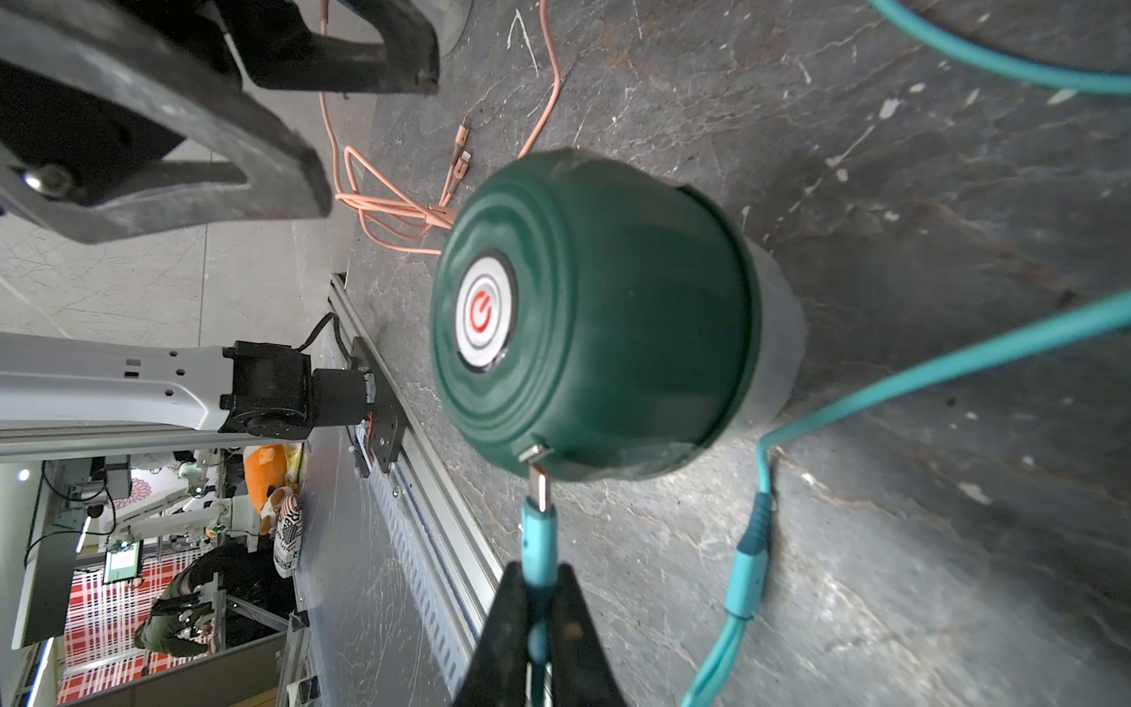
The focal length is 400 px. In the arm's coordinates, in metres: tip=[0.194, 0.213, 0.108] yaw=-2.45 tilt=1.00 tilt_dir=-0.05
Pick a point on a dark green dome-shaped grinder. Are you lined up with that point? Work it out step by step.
Dark green dome-shaped grinder: pixel (594, 293)
Going straight down, the gripper lands at: (734, 514)
Error right in the image ≈ 0.023 m (as if seen from straight overhead; perspective puts the point's pixel left of the landing spot)
Error up in the image ≈ 0.060 m
Image right, in the arm's axes = (cos(yaw), sin(yaw)) = (cos(-2.45), sin(-2.45)) = (-0.770, -0.638)
Image up, in the arm's axes = (-sin(yaw), cos(yaw)) = (0.638, -0.770)
Move = error right * image right + error up * image up = 0.023 * (-0.770, -0.638) + 0.060 * (0.638, -0.770) = (0.021, -0.061) m
Goal = tip + move = (0.194, 0.213) + (0.021, -0.061) = (0.215, 0.152) m
Length of the move = sqrt(0.021^2 + (-0.061)^2) = 0.065 m
Lined up (within 0.02 m)? 0.065 >= 0.02, so no
